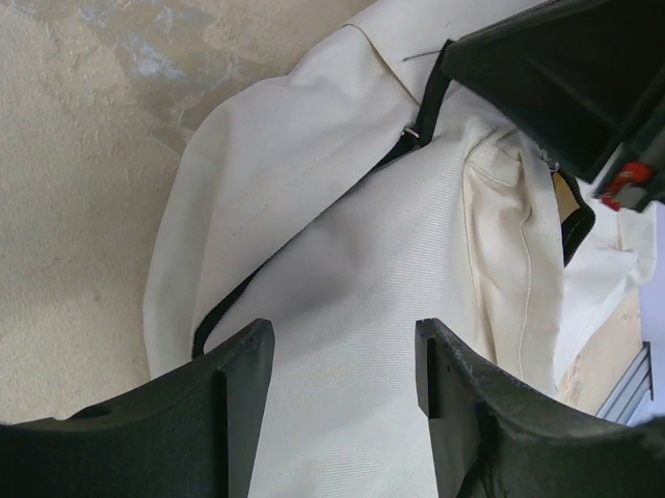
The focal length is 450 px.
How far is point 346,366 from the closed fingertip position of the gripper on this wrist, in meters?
0.034

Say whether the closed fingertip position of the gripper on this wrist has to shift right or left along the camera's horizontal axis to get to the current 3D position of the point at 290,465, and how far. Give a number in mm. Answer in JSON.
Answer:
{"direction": "left", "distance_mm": 22}

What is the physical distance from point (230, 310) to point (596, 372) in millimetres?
538

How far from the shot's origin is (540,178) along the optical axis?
21.4 cm

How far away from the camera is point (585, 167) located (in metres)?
0.154

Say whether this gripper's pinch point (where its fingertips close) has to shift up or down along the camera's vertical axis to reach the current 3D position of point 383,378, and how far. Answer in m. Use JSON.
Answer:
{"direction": "down", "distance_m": 0.027}

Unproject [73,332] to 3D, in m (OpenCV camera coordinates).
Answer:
(-0.110, 0.036, 0.199)

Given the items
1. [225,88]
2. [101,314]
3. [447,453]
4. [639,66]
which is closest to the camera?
[447,453]

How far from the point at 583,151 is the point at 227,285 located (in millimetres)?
139

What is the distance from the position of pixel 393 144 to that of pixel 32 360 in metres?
0.175

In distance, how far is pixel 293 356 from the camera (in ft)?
0.547

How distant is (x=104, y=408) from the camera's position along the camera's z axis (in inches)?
3.07

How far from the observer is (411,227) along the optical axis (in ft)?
0.598

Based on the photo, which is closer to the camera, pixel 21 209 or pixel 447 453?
pixel 447 453

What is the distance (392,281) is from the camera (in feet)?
0.584

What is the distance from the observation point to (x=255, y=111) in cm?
18.1

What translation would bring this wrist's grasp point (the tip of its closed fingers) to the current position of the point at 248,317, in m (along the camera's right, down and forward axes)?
(-0.036, -0.001, 0.017)

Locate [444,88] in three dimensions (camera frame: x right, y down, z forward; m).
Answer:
(0.052, -0.074, 0.201)

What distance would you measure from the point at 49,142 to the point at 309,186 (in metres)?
0.109

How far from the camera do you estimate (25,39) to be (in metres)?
0.187

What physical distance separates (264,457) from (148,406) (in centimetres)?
10.6

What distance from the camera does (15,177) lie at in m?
0.186

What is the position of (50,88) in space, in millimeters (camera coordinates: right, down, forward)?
(-114, -65, 192)

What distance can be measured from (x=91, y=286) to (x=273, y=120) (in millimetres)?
108

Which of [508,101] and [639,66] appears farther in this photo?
[508,101]

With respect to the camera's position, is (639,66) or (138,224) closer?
(639,66)

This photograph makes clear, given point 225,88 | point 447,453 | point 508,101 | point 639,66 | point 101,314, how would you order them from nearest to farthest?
point 447,453 → point 639,66 → point 508,101 → point 101,314 → point 225,88
